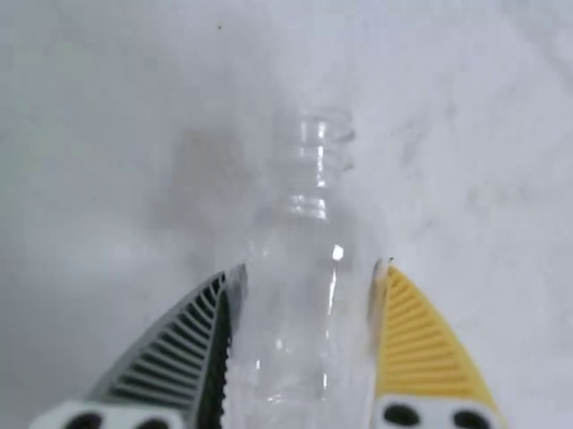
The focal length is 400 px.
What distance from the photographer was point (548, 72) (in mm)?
124

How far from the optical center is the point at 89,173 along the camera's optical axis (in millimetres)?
133

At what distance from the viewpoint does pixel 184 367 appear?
0.09m

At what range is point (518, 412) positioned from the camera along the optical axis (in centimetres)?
15.0

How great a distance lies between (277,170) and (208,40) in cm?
4.5

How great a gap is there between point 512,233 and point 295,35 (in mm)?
95

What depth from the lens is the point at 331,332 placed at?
0.14 meters

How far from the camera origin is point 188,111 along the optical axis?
5.07 inches

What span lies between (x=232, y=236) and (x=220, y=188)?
1.7 centimetres

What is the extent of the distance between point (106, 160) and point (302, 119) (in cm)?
6.5

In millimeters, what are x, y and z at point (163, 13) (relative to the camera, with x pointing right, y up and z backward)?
(-38, 62, -124)

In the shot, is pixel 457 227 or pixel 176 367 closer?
pixel 176 367

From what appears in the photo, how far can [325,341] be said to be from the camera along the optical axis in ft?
0.46

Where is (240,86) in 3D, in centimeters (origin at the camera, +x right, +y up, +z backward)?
(-1.5, 4.1, -12.7)

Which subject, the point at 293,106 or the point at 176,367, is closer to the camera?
the point at 176,367

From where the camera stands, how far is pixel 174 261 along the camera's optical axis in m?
0.14
